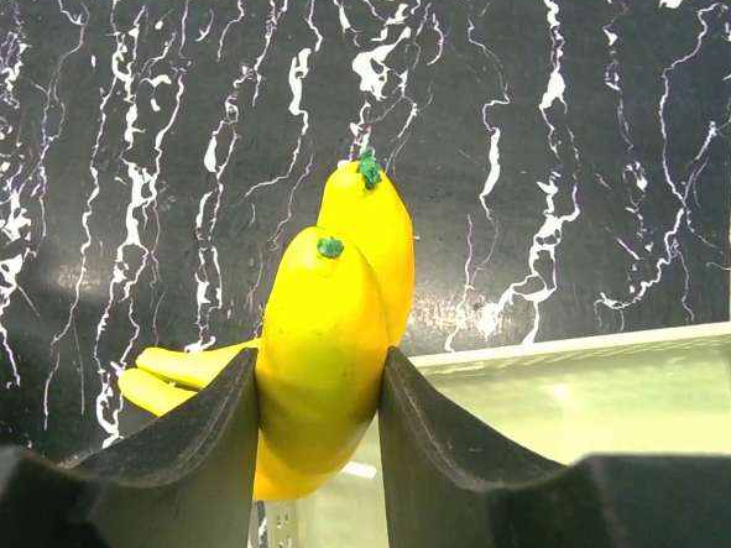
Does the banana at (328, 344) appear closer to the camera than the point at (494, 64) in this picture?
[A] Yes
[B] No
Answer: [A]
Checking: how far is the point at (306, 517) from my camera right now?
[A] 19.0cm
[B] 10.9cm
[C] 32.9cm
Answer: [C]
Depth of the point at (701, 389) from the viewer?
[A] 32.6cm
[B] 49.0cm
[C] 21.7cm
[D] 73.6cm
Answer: [A]
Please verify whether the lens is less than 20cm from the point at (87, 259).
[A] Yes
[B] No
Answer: [B]
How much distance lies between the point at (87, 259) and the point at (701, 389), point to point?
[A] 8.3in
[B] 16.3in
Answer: [B]
